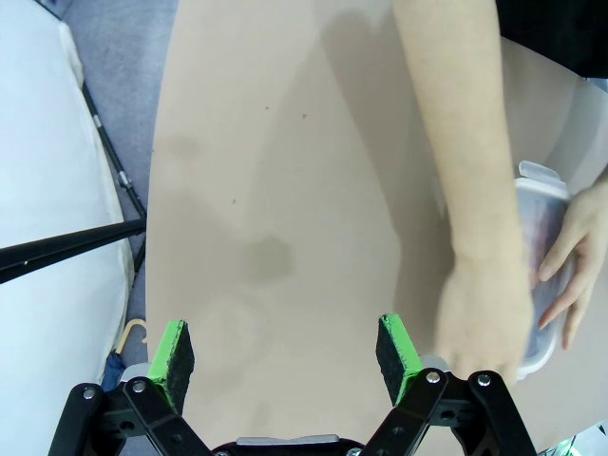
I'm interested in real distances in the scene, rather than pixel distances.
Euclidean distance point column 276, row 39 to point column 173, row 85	10.3 centimetres
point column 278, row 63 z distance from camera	28.4 centimetres
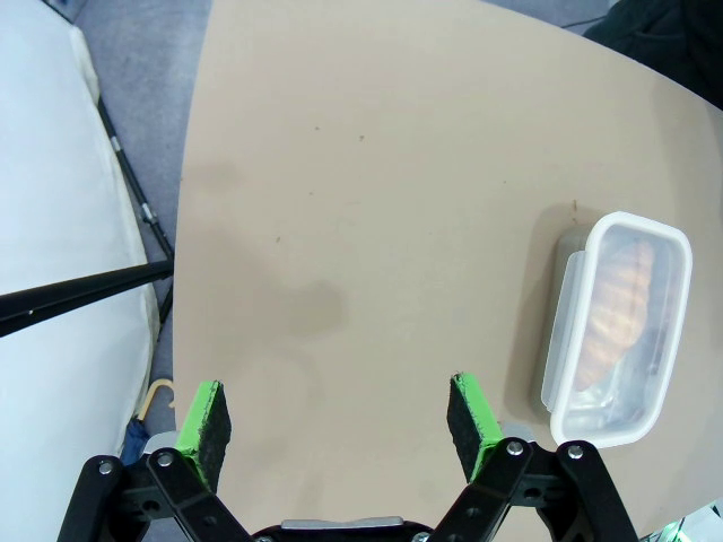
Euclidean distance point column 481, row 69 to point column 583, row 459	30.3 centimetres
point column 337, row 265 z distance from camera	30.0 centimetres
